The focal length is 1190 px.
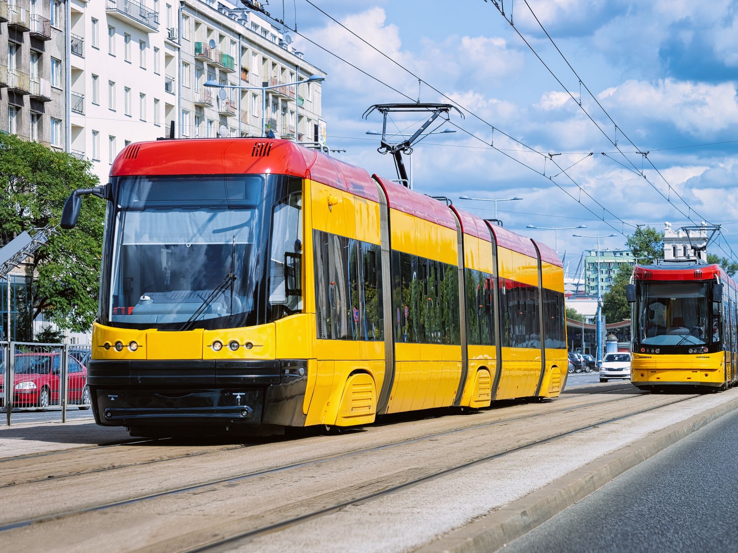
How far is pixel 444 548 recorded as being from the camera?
5928mm

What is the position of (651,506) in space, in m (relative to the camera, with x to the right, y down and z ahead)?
(2.02, 1.65, 8.55)

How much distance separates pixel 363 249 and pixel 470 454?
412 centimetres

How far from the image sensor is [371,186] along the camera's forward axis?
1603cm

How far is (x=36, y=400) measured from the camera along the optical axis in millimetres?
21041

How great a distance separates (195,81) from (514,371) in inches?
2168

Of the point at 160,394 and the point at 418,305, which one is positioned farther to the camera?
the point at 418,305

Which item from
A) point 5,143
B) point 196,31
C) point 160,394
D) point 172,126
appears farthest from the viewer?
point 196,31

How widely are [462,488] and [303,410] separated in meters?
4.75

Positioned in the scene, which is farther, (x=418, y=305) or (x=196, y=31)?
(x=196, y=31)

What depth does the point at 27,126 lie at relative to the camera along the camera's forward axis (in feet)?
179

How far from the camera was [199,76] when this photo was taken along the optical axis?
74796 mm

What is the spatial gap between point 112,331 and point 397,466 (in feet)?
12.8

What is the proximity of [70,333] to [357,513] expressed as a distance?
44.9 metres

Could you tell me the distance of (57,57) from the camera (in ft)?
188

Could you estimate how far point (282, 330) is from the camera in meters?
12.8

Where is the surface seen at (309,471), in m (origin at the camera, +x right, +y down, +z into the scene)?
(-0.50, 1.65, 10.07)

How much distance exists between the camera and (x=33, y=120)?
55.6m

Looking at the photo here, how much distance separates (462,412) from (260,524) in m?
14.6

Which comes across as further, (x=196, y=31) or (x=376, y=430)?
(x=196, y=31)

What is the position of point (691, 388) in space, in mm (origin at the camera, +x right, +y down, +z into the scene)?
(9576, 3345, 35459)

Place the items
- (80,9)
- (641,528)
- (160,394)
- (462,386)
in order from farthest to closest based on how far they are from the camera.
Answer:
(80,9) → (462,386) → (160,394) → (641,528)

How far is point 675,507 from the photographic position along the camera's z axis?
27.8ft
